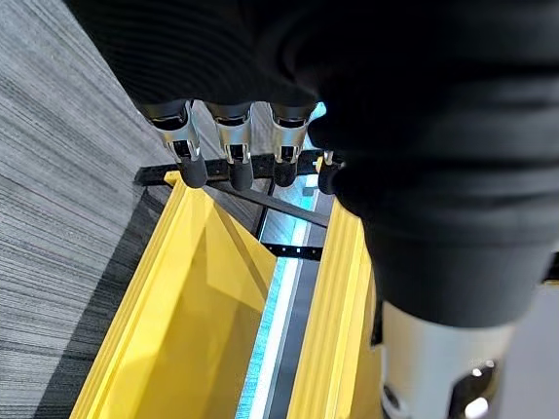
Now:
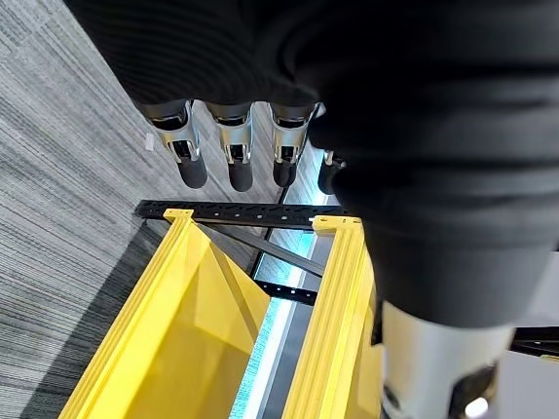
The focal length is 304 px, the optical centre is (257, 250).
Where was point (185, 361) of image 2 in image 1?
[202, 319]
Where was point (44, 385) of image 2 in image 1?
[69, 351]
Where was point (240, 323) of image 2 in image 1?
[250, 283]
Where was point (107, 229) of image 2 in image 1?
[110, 198]
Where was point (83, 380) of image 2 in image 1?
[107, 340]
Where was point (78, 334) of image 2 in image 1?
[95, 302]
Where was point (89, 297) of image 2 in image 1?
[101, 266]
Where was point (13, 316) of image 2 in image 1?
[30, 286]
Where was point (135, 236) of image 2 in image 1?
[138, 204]
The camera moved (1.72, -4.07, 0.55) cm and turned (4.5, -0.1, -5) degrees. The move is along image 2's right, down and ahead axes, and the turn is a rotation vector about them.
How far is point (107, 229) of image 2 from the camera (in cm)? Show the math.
In image 1: (110, 198)
Lens distortion: small
Without the rotation = (110, 198) rotated by (-4.5, 0.1, 5) degrees = (116, 210)
Parallax in y = 210 − 229 = -19 px
Pixels from centre = 210 − 250 = -40 px
Depth = (focal length × move down − pixels from centre × move ahead) / parallax = (304 × (-4.07) − (-40) × 0.55) / (-19) = (-1237.28 − (-22)) / (-19) = -1215.28 / (-19) = 64.0 cm
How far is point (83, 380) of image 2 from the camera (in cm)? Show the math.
In image 1: (107, 340)
Lens distortion: small
Without the rotation = (107, 340) rotated by (-4.5, 0.1, 5) degrees = (95, 353)
Parallax in y = 353 − 380 = -27 px
Pixels from centre = 353 − 250 = 103 px
Depth = (focal length × move down − pixels from centre × move ahead) / parallax = (304 × (-4.07) − 103 × 0.55) / (-27) = (-1237.28 − 56.65) / (-27) = -1293.93 / (-27) = 47.9 cm
